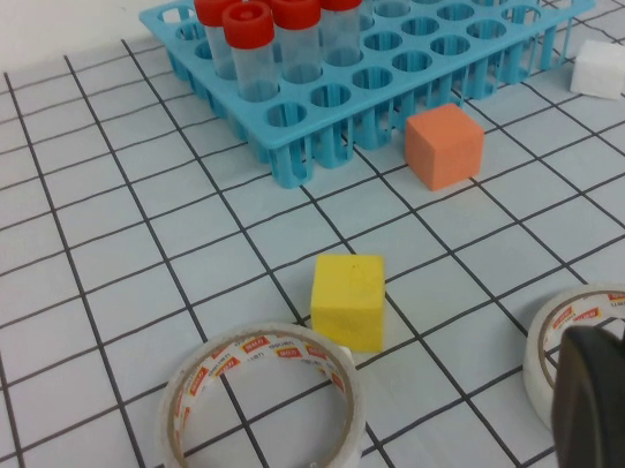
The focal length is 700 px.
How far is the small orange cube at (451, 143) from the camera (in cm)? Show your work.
True span ~ 5.2 cm
Edges: (406, 159), (483, 132)
Apparent span = sqrt((483 - 406)**2 + (159 - 132)**2) = 82 px
Distance = focal length * true span / apparent span = 700 * 5.2 / 82 = 44.4 cm
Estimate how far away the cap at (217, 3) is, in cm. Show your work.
True span ~ 2.4 cm
Edges: (194, 3), (235, 3)
Apparent span = 235 - 194 = 41 px
Distance = focal length * true span / apparent span = 700 * 2.4 / 41 = 41.0 cm
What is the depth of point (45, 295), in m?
0.38
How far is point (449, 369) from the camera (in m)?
0.34
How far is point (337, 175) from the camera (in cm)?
44.6
